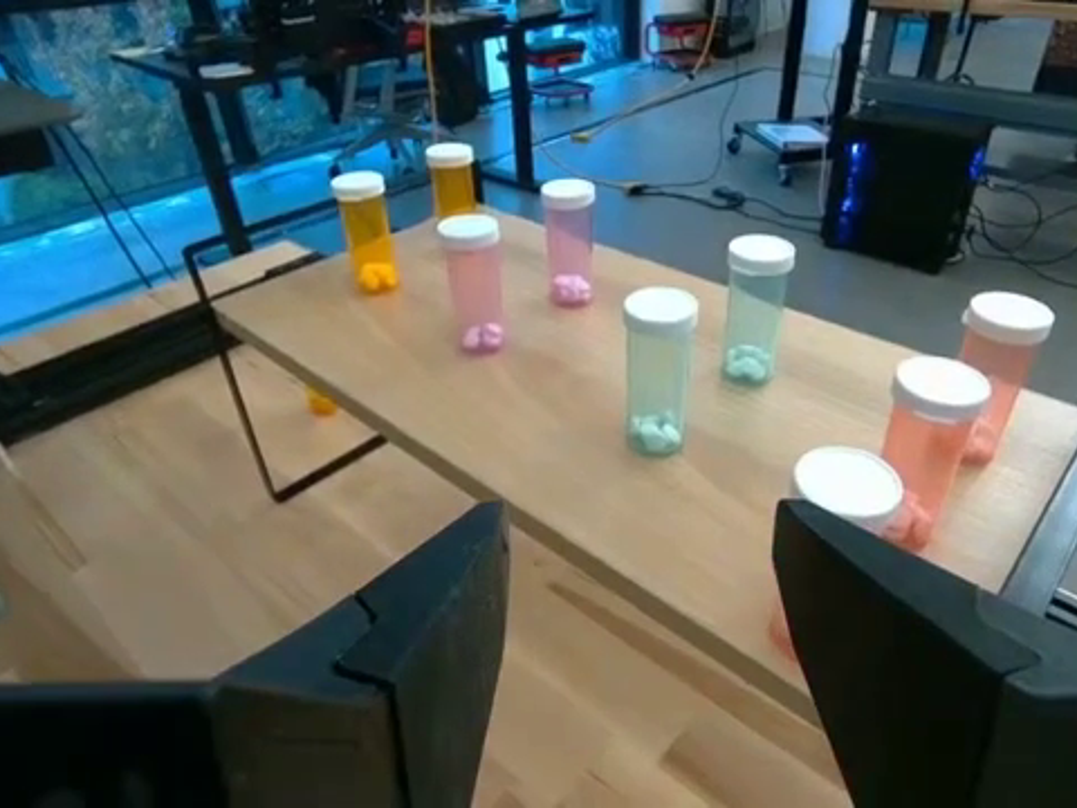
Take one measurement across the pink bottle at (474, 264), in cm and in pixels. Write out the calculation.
Physical span ≈ 6.5 cm
Edges: (465, 215), (491, 350)
Span in pixels = √((491 - 465)² + (350 - 215)²) = 137 px
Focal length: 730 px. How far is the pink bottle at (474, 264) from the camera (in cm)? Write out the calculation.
Distance from the camera = focal length · physical span / span in pixels = 730 · 6.5 / 137 = 34.6 cm
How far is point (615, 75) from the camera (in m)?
5.047
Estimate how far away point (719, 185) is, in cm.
333.3
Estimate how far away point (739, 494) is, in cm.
26.9
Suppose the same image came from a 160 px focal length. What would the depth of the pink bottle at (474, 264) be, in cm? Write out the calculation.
Distance from the camera = focal length · physical span / span in pixels = 160 · 6.5 / 137 = 7.6 cm
